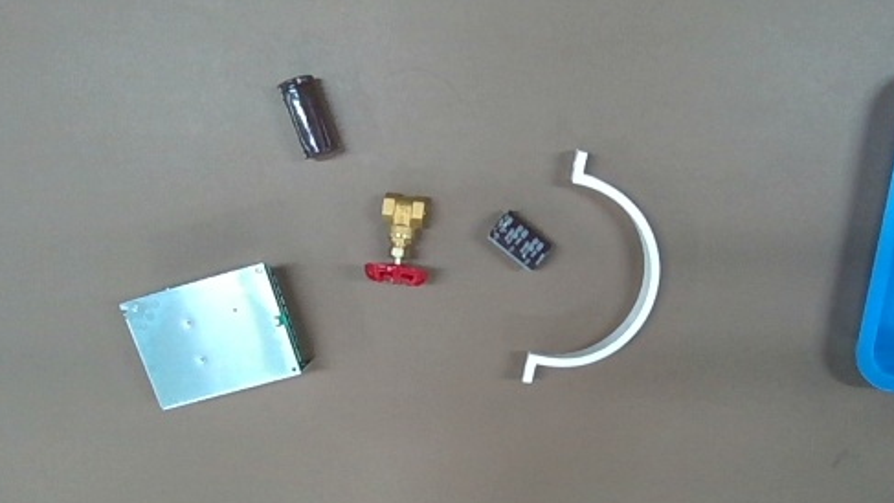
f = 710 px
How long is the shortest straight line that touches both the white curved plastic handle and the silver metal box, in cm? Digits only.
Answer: 18.4
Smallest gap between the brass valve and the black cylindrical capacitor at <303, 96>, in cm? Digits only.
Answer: 5.4
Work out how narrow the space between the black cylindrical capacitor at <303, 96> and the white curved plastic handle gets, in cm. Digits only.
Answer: 18.8
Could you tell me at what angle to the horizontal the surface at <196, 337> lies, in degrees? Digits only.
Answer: 0
